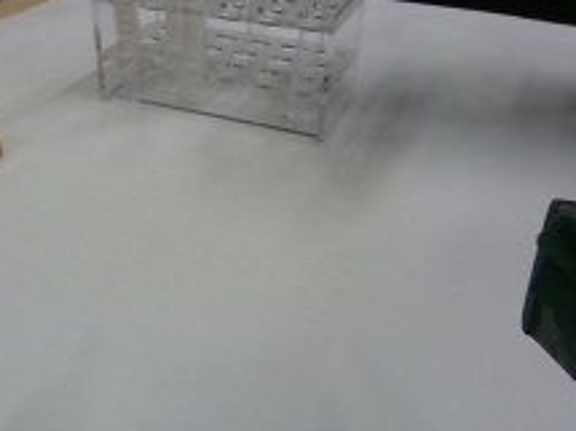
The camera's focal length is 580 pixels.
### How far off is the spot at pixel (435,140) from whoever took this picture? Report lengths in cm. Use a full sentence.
The camera is separated from the spot at pixel (435,140) by 36.4 centimetres.

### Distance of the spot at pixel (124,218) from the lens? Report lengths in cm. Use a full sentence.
In this image, the depth of the spot at pixel (124,218) is roughly 27.6 centimetres.

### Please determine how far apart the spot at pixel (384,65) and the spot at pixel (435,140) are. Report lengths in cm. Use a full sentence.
A string stretched from the spot at pixel (384,65) to the spot at pixel (435,140) would measure 11.8 centimetres.

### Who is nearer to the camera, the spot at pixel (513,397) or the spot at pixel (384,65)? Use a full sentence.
Comparing the spot at pixel (513,397) with the spot at pixel (384,65), the nearer to the camera is the spot at pixel (513,397).

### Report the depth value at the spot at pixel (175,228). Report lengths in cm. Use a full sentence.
Measured from the camera, the spot at pixel (175,228) is 27.4 centimetres away.

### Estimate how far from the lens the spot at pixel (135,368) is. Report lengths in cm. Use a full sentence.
As far as I can tell, the spot at pixel (135,368) is 20.5 centimetres from the camera.

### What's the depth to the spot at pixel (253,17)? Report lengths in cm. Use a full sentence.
The z-distance from the camera to the spot at pixel (253,17) is 32.4 centimetres.

